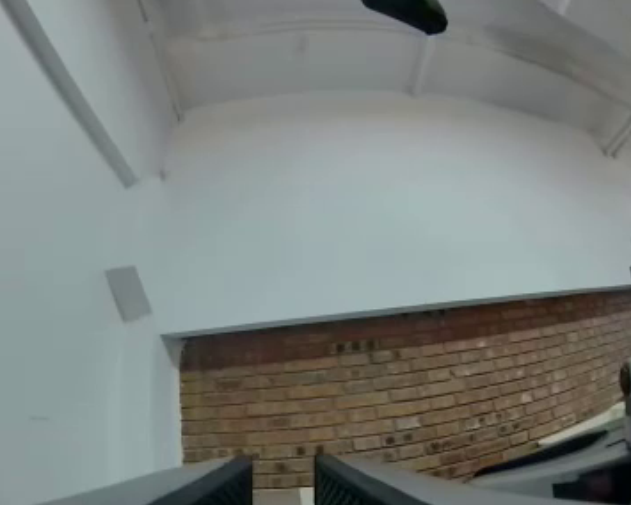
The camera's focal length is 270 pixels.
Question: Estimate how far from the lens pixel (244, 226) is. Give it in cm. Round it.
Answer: 124 cm

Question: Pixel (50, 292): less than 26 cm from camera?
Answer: nope

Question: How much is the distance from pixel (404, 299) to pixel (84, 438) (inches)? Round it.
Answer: 50 in

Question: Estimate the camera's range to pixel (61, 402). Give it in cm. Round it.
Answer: 49 cm

